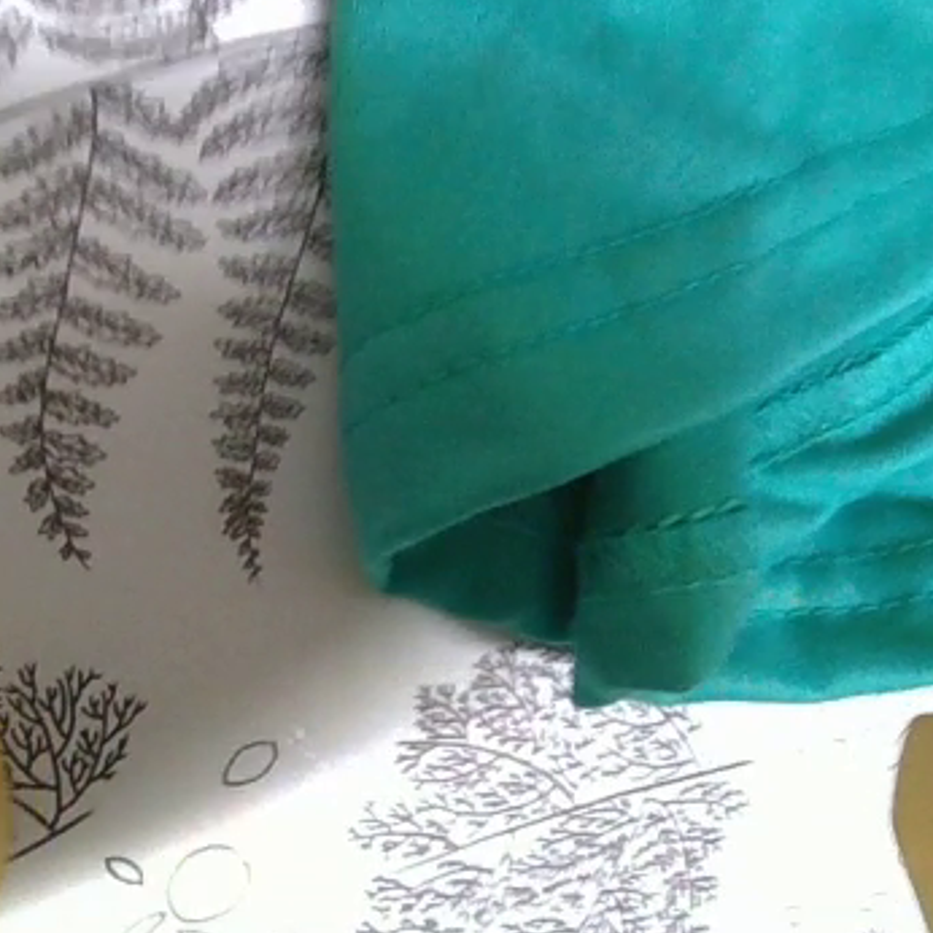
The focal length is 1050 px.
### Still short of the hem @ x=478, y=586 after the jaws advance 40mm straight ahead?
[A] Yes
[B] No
B

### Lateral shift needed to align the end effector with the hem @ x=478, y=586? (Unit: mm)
Right: 3mm

